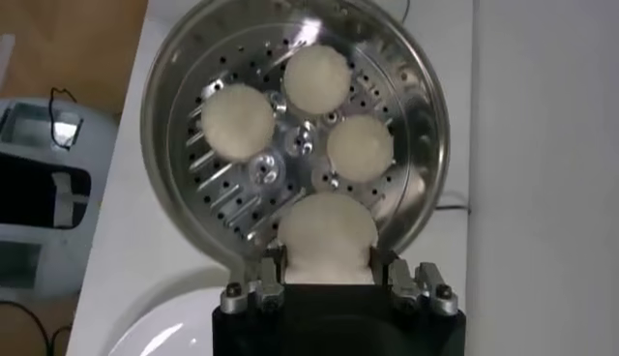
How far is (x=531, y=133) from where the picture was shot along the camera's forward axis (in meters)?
0.479

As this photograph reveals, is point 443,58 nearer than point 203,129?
No

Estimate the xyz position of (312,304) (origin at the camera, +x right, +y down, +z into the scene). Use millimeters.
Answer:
(0, 58, 151)

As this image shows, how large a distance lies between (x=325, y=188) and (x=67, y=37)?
1360mm

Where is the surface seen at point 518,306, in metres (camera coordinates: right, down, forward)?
(0.292, 0.176, 0.451)

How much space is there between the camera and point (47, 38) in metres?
1.180

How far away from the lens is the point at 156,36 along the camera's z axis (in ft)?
1.685

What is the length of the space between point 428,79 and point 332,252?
21.9 cm

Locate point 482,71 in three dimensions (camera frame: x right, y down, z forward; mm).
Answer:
(325, -212, 612)

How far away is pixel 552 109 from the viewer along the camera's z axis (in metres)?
0.449

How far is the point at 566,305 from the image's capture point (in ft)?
1.265

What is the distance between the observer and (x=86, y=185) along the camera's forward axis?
0.898m

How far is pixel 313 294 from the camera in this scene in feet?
0.520

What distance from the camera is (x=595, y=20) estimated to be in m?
0.414

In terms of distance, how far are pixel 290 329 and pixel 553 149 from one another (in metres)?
0.468

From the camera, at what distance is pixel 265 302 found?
0.480ft

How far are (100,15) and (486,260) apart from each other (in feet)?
4.978

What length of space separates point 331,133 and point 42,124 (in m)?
1.037

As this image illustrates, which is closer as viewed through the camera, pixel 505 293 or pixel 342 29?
pixel 342 29

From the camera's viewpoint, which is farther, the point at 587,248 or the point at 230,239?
the point at 587,248

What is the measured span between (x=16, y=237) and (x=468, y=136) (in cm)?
113.2

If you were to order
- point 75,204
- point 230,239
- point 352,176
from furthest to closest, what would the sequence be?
point 75,204 > point 352,176 > point 230,239

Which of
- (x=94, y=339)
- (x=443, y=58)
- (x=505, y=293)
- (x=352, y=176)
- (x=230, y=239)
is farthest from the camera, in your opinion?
(x=443, y=58)
